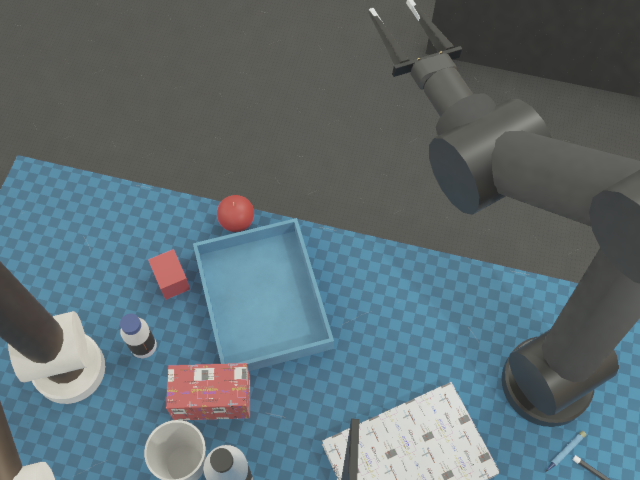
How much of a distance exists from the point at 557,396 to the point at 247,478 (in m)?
0.451

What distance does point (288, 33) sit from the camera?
262.4 centimetres

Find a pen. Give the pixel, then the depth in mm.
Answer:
(566, 450), 1230 mm

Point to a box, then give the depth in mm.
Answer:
(208, 391), 1198 mm

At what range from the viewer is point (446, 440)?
121.9 centimetres

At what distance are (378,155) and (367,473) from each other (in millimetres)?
1368

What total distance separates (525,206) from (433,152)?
140.5 centimetres

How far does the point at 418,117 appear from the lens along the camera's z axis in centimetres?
248.2

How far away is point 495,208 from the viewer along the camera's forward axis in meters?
2.342

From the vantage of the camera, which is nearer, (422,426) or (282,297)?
(422,426)

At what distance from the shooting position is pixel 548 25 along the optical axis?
2.343m

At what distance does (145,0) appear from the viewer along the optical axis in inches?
105.63

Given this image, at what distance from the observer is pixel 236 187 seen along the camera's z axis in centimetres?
236.8

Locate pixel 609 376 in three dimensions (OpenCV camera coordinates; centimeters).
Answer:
(42.2, 19.9, 117.2)

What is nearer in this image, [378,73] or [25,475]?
[25,475]

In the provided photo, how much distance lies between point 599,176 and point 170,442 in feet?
2.403

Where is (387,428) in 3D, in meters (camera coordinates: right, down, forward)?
(0.103, 0.287, 1.226)

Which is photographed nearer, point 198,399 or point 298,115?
point 198,399

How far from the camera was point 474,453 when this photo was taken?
1210mm
